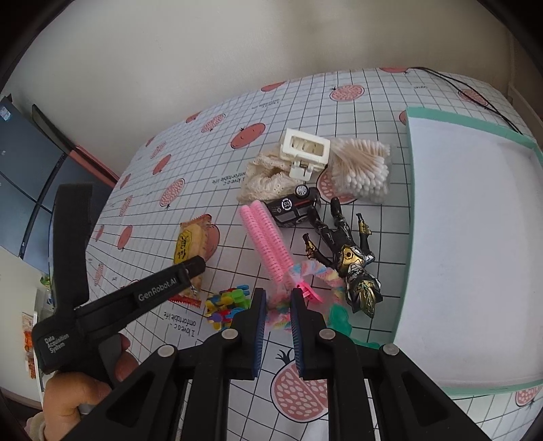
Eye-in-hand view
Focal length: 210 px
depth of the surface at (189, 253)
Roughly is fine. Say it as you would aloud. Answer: Two hundred five millimetres
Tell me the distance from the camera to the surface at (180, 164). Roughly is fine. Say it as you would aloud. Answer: Four hundred twenty millimetres
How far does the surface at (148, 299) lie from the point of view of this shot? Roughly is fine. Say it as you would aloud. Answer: One hundred three millimetres
